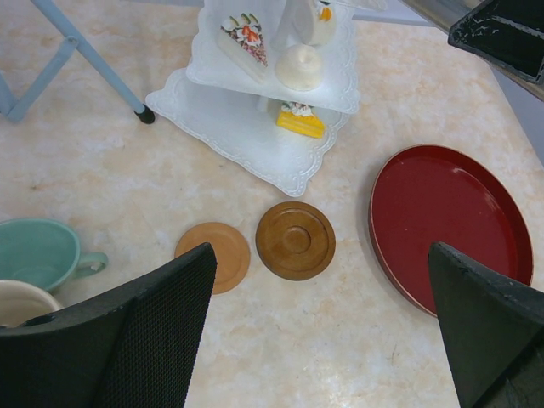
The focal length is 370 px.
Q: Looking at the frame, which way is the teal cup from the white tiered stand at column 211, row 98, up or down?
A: down
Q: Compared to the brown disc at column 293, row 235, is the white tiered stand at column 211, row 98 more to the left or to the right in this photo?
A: left
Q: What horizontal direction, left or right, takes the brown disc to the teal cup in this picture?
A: left
